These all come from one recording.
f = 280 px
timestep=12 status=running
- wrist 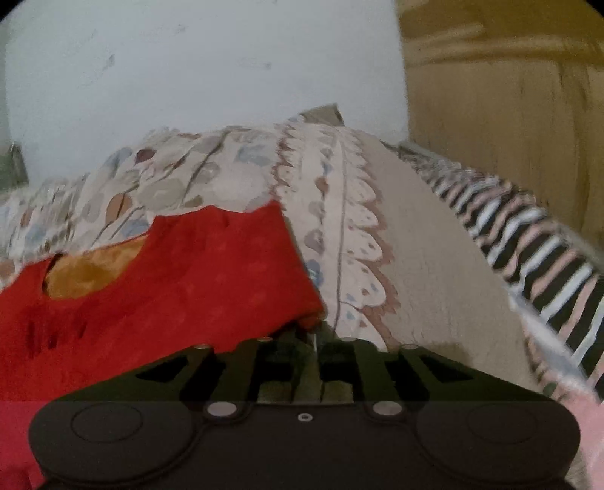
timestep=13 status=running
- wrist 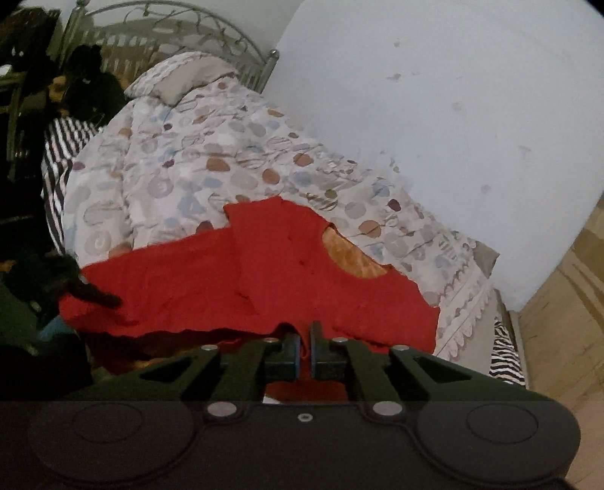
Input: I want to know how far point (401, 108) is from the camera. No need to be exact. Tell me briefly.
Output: The camera is 1386mm from point (401, 108).
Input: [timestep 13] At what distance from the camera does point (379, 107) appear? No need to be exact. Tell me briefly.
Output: It's roughly 1454mm from the lens.
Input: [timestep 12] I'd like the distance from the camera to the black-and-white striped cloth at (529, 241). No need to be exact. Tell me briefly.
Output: That's 253mm.
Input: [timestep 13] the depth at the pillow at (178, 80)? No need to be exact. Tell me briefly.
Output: 835mm or so.
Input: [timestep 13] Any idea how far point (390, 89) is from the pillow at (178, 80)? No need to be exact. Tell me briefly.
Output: About 1169mm apart.
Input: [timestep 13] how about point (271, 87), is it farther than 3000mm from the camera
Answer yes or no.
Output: No
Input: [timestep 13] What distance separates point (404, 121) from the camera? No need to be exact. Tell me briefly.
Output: 1400mm or so.
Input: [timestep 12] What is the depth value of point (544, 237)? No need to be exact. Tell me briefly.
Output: The camera is 242mm from point (544, 237).
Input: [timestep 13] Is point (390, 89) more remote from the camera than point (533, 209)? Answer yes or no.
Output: Yes
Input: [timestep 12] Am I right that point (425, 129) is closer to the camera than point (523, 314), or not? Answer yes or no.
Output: No
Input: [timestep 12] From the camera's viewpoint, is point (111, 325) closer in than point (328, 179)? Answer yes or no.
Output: Yes
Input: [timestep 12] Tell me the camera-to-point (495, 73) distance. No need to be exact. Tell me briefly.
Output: Approximately 475mm.
